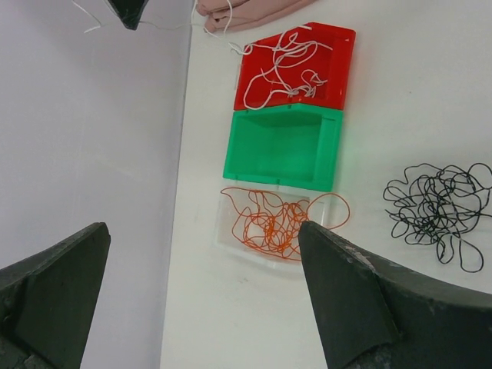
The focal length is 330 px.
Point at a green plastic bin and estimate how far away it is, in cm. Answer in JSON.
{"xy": [284, 137], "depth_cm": 58.7}
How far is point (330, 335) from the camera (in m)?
0.111
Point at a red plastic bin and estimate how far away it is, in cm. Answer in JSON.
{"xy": [330, 61], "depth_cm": 51.8}
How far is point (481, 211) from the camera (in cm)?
36.3
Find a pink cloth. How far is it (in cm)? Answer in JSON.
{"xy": [250, 14], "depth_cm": 67.3}
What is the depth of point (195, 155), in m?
0.785
